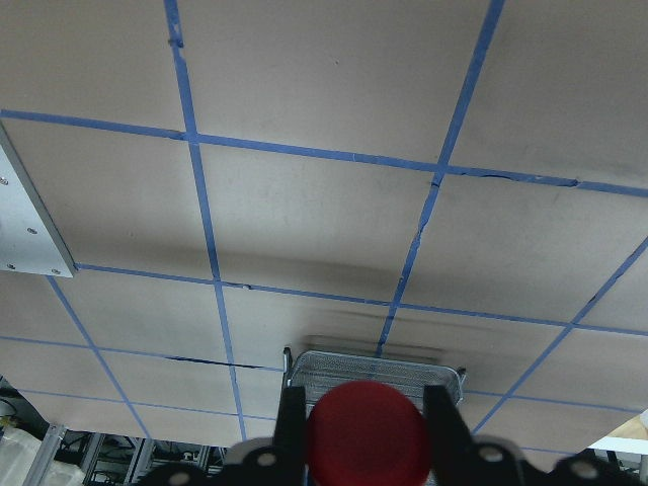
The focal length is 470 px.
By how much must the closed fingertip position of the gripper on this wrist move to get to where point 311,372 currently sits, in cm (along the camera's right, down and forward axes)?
(-3.7, 14.7, 59.3)

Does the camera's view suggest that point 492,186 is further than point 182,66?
Yes

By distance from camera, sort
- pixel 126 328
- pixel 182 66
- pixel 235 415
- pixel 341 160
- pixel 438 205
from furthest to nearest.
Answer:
pixel 235 415 > pixel 126 328 > pixel 438 205 > pixel 341 160 > pixel 182 66

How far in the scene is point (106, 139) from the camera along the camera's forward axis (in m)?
0.46

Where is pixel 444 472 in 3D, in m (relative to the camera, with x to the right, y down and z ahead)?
(0.030, 0.058, 0.119)

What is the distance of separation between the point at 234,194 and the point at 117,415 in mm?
808

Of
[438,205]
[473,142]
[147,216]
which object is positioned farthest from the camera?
[147,216]

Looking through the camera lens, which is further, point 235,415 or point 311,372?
point 235,415

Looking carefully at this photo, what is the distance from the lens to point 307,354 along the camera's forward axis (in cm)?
73.0

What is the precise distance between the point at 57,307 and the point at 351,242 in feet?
1.59

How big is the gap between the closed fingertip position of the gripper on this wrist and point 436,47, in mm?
301

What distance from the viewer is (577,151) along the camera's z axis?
0.42 metres

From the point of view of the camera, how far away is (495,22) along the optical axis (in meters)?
0.35

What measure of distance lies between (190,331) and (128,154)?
35.1 cm

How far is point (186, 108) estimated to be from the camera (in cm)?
42.7

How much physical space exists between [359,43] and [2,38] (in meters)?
0.30

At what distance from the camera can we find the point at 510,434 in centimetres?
94.4

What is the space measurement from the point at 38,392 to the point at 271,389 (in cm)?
52.8

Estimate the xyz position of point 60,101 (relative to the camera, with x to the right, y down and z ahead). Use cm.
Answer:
(-24.6, -13.2, 43.3)

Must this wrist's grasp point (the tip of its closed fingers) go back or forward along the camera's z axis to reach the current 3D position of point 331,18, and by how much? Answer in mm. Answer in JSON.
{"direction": "forward", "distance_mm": 194}

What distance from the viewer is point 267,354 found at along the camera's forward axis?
0.78 metres

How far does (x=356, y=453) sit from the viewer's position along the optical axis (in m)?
0.14

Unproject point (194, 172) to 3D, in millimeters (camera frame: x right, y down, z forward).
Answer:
(-136, -75, 485)

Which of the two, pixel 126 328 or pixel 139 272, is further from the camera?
pixel 126 328

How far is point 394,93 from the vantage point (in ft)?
1.30

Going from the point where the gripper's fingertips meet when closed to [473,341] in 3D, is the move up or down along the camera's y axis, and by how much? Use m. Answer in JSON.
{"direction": "down", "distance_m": 0.084}

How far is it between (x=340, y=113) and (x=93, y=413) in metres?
0.99
